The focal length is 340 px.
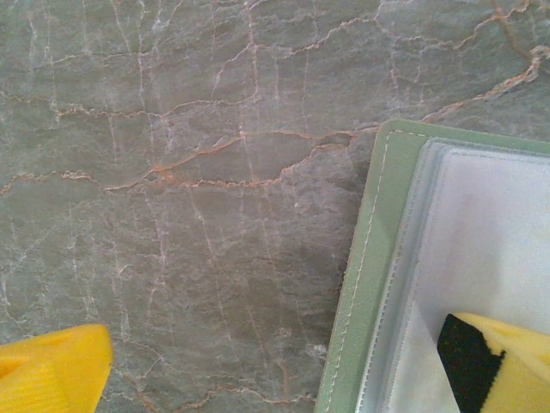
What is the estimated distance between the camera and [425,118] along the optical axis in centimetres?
10.1

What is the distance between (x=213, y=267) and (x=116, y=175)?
0.179 feet

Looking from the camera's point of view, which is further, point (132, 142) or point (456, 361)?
point (132, 142)

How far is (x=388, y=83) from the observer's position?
0.104m

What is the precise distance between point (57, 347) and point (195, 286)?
2.12 inches

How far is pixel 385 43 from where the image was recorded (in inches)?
4.08

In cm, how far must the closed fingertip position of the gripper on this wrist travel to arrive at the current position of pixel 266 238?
3.3

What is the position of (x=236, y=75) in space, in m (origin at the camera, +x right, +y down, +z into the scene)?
(-0.012, -0.046, 0.118)

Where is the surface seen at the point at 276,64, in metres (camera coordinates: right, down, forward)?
(0.002, -0.048, 0.114)

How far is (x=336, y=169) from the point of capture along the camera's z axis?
0.109 m

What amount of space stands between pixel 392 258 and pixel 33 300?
15.3cm

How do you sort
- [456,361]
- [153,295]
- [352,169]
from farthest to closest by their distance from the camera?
1. [153,295]
2. [352,169]
3. [456,361]

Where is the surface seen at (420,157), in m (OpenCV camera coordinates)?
(0.044, -0.014, 0.098)

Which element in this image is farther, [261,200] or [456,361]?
[261,200]

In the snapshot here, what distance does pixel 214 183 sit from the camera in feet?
0.400

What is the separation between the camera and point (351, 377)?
0.361 ft

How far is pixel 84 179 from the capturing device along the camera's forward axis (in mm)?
139

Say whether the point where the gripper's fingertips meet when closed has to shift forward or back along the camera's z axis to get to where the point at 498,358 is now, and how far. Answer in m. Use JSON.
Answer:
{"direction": "back", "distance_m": 0.024}

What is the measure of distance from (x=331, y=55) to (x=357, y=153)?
3.3cm

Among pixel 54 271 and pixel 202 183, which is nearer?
pixel 202 183

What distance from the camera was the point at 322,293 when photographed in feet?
0.367

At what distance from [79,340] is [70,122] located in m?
0.097

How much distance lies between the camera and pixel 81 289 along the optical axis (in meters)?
0.142

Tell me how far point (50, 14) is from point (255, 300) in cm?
14.6

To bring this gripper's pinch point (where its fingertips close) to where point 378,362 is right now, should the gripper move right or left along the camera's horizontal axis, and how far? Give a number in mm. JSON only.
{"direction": "right", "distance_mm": 33}

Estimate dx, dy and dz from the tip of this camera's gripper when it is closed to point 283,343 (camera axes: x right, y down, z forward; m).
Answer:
(0.003, 0.012, 0.023)

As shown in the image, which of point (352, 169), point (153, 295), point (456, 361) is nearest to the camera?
point (456, 361)
